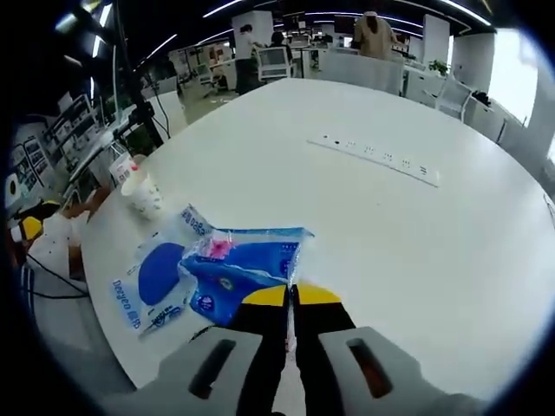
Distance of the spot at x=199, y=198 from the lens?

Maybe 30.5 centimetres.

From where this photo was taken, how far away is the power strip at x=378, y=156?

The camera is 33.4 centimetres from the power strip at x=378, y=156.

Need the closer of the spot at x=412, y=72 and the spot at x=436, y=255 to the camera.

I'd say the spot at x=436, y=255.

